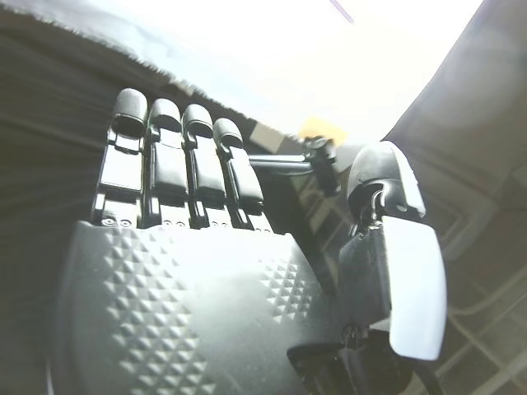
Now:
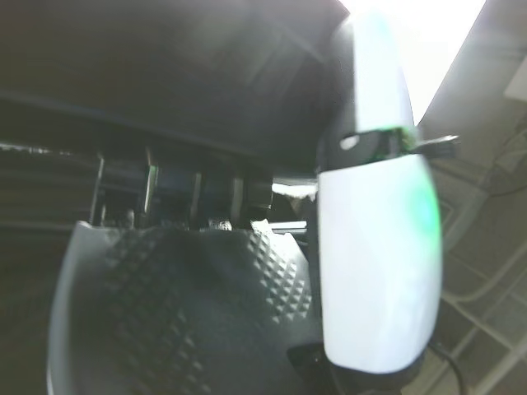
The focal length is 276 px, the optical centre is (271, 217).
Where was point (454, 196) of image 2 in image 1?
[463, 205]
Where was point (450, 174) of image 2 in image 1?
[462, 181]
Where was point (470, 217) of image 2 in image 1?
[478, 228]
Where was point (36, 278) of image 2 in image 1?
[6, 171]
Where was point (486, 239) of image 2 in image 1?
[491, 253]
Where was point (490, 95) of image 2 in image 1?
[514, 104]
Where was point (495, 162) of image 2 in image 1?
[511, 174]
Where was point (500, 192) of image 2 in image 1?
[512, 205]
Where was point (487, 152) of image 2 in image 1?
[504, 163]
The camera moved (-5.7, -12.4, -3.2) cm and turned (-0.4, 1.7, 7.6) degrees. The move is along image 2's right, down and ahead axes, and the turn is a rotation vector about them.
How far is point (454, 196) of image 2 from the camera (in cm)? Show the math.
Match in image 1: (463, 205)
Lens distortion: small
Corrected for the turn = (463, 205) rotated by (0.4, -1.7, -7.6) degrees = (448, 179)
Shift in y = 179 - 196 = -17 px
Pixels from centre = 179 - 217 = -38 px
Depth = (focal length * move down - pixels from centre * move ahead) / shift = (276 * (-12.4) - (-38) * (-3.2)) / (-17) = (-3422.4 - 121.6) / (-17) = -3544 / (-17) = 208.5 cm
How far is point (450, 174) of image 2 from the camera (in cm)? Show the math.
Match in image 1: (462, 181)
Lens distortion: small
Corrected for the turn = (462, 181) rotated by (0.4, -1.7, -7.6) degrees = (444, 156)
Shift in y = 156 - 174 = -18 px
Pixels from centre = 156 - 217 = -61 px
Depth = (focal length * move down - pixels from centre * move ahead) / shift = (276 * (-12.4) - (-61) * (-3.2)) / (-18) = (-3422.4 - 195.2) / (-18) = -3617.6 / (-18) = 201.0 cm
